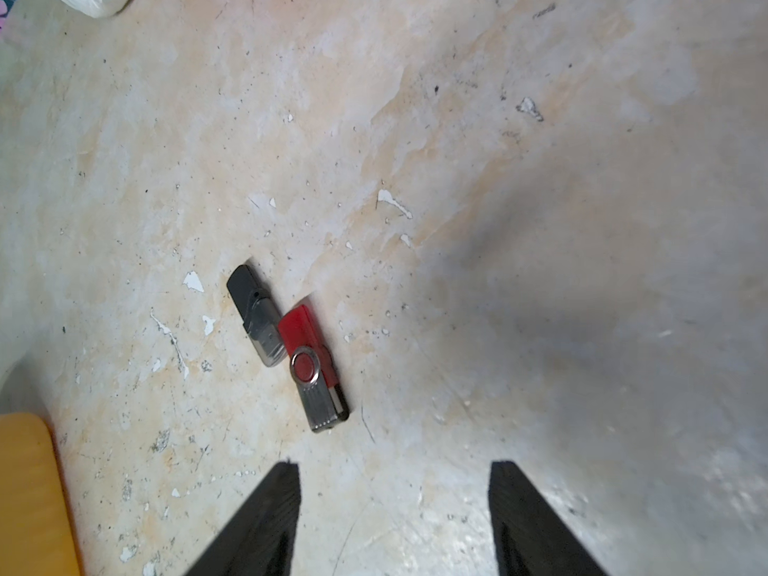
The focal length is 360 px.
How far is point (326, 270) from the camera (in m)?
0.17
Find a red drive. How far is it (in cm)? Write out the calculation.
Position in the image: (312, 369)
Endpoints: (291, 373), (331, 360)
Size in the image = √((331 − 291)² + (373 − 360)²) = 42 px
Physical size ≈ 2.0 cm
Distance from the camera = focal length × physical size ÷ size in the image = 360 × 2.0 ÷ 42 = 17.1 cm
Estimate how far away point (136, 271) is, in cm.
25.3
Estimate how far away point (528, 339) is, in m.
0.13
